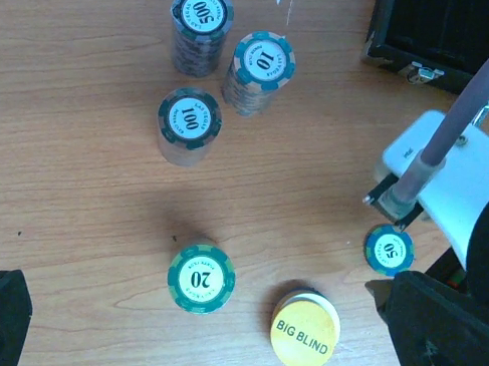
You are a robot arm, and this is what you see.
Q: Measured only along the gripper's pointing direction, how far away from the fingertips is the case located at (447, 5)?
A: 28.2 centimeters
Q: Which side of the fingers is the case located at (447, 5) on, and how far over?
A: Right: 20.2 centimeters
